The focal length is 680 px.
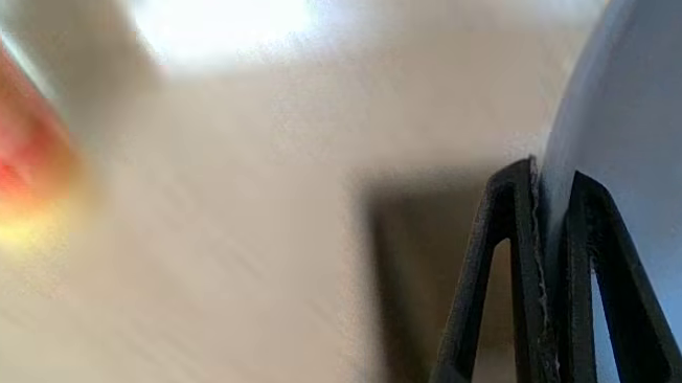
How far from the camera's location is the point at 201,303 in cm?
29.8

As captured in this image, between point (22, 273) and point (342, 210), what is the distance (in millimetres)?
141

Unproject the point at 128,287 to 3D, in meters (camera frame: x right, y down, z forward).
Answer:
(-0.089, 0.042, 0.310)

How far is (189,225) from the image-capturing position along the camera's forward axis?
1.071 feet

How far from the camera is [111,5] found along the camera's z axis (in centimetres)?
37.1

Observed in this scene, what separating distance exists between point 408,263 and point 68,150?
164mm

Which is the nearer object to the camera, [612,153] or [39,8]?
[612,153]

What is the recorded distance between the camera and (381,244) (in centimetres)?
30.4

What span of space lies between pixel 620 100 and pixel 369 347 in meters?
0.159

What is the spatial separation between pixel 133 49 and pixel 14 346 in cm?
16.7

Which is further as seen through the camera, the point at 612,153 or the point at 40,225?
the point at 40,225

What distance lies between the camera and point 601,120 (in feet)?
0.471

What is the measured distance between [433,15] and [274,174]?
0.128m

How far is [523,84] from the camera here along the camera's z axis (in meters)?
0.355

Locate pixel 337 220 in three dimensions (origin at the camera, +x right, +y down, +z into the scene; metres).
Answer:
(0.000, 0.014, 0.315)

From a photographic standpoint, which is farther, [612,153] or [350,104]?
[350,104]

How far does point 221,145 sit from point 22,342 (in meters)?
0.123

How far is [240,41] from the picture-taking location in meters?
0.388

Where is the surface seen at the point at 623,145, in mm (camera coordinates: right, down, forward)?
(65, -11, 146)

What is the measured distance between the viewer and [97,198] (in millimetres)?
346

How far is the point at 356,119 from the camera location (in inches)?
14.01
